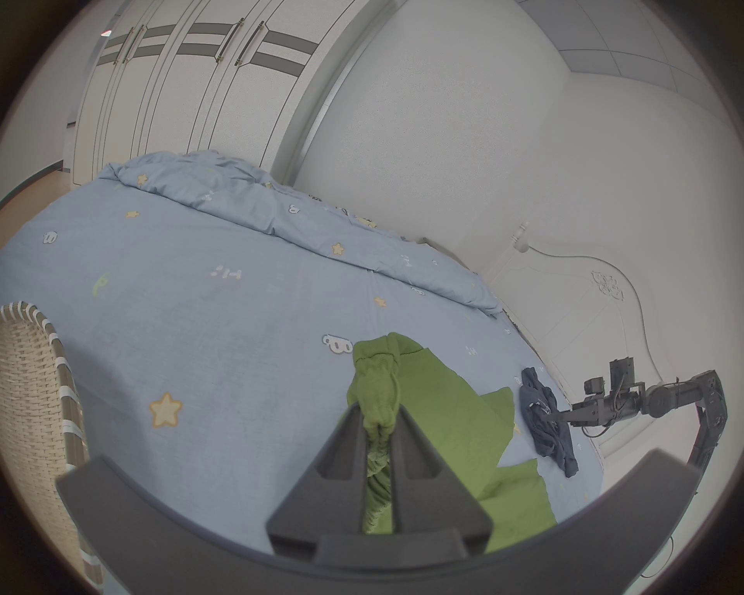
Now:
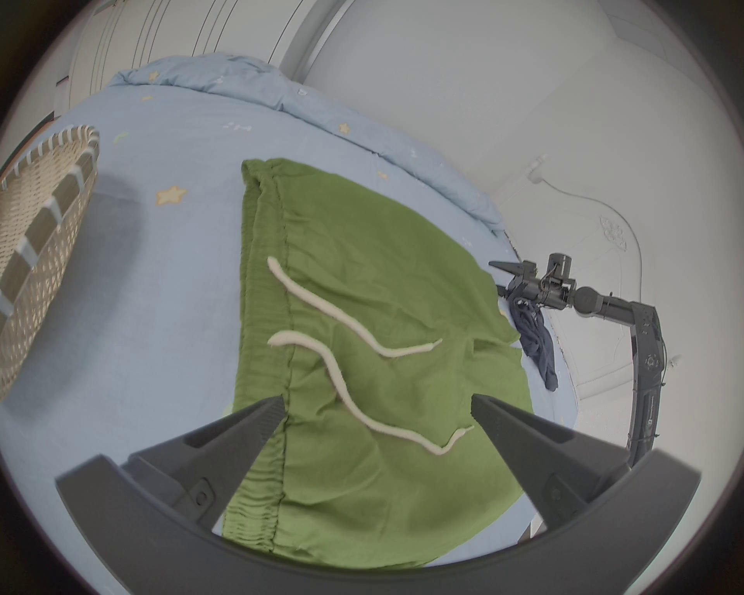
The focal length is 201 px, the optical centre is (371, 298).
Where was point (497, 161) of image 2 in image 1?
[482, 235]
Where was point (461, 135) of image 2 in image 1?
[445, 216]
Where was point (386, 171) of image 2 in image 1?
[384, 293]
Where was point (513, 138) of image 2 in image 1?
[494, 209]
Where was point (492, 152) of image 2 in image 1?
[476, 226]
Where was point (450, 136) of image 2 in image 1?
[435, 218]
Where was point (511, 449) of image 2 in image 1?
on the gripper
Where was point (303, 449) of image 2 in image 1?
out of view
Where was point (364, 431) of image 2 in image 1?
out of view
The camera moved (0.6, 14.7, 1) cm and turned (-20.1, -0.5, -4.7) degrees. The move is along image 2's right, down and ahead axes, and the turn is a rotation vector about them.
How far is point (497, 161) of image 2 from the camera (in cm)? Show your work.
Match in image 1: (482, 235)
Lens distortion: too large to triangulate
Estimated depth: about 129.3 cm
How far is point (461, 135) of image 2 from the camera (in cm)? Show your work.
Match in image 1: (445, 216)
Lens distortion: too large to triangulate
Estimated depth: about 126.6 cm
